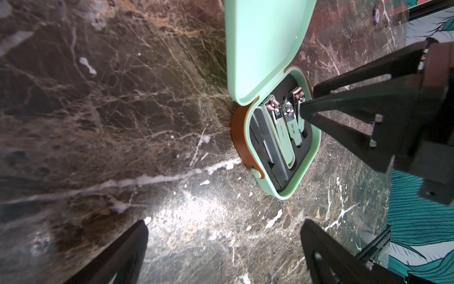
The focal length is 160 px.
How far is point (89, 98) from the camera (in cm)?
8.9
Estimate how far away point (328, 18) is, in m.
0.24
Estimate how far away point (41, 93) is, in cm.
7.8
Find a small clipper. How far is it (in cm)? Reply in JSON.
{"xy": [287, 107], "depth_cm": 16.2}
